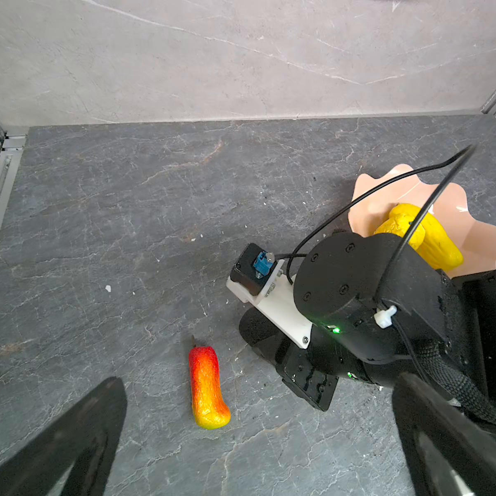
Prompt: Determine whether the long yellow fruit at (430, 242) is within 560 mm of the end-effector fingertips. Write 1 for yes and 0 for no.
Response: 1

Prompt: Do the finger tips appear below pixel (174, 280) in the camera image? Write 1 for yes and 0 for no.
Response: 1

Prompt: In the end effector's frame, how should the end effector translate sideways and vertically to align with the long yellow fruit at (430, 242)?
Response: right: 269 mm, down: 109 mm

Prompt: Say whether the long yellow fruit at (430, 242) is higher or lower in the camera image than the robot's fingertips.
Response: higher

